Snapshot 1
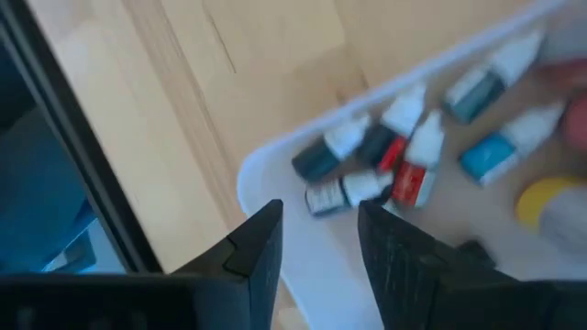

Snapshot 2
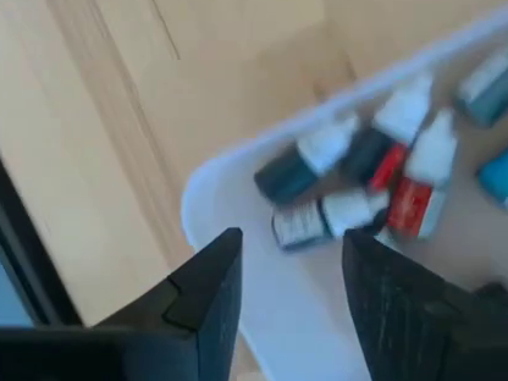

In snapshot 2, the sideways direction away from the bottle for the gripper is left.
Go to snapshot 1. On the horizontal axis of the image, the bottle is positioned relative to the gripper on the right.
